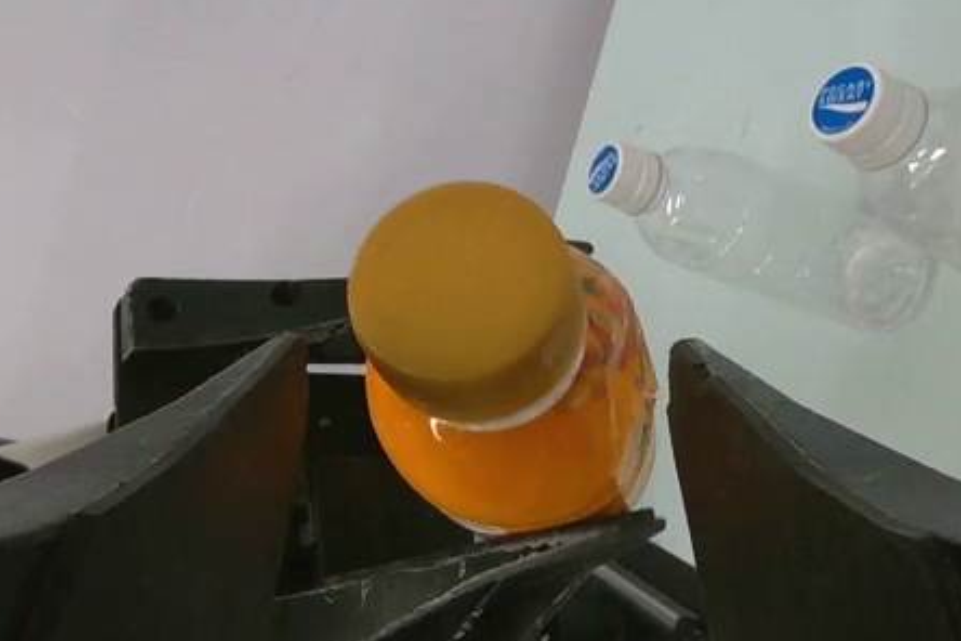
**Question:** Horizontally in the camera view, the space between the cap at (x=869, y=113) and the bottle at (x=509, y=362) lies on which side of the bottle at (x=509, y=362), right or left?
(1) right (2) left
**Answer:** (1) right

**Question:** Which direction, right or left from the camera's perspective, does the cap at (x=869, y=113) travel if someone pushes it directly toward the bottle at (x=509, y=362)?
(1) right (2) left
**Answer:** (2) left

**Question:** Would `dist(the bottle at (x=509, y=362)) < dist(the cap at (x=869, y=113))` evaluate to true, with dist measured from the camera?
(1) no (2) yes
**Answer:** (2) yes

